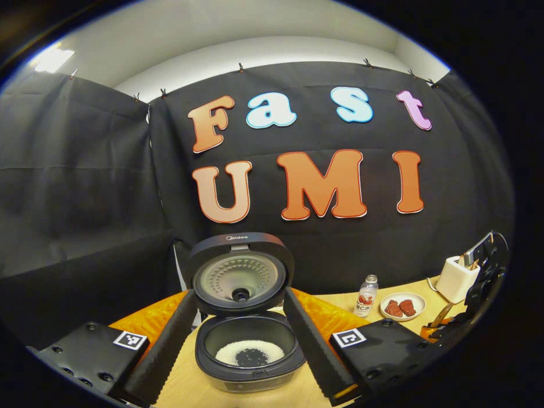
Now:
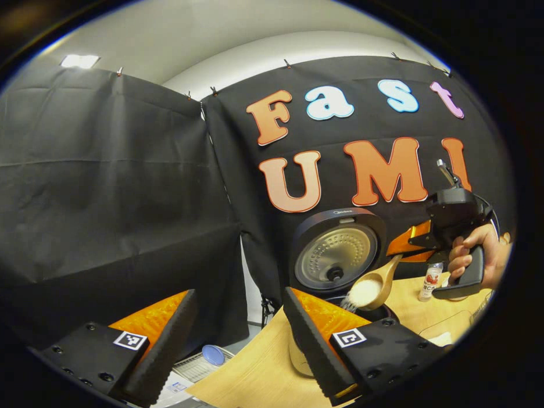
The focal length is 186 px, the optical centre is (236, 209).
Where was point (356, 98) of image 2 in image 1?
[302, 106]
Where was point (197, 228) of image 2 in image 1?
[126, 235]
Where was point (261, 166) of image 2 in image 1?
[194, 174]
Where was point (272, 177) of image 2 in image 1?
[204, 186]
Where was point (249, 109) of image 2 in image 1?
[190, 114]
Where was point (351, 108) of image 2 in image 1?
[293, 116]
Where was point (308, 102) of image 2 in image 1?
[250, 109]
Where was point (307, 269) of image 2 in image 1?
[208, 290]
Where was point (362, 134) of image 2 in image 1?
[300, 145]
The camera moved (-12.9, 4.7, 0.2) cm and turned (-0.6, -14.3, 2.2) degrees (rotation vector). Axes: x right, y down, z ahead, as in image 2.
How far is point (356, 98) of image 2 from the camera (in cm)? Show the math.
In image 1: (302, 106)
Lens distortion: too large to triangulate
Depth by eye ≈ 60.6 cm
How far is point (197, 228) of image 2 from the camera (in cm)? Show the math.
In image 1: (126, 235)
Lens distortion: too large to triangulate
Depth by eye ≈ 87.9 cm
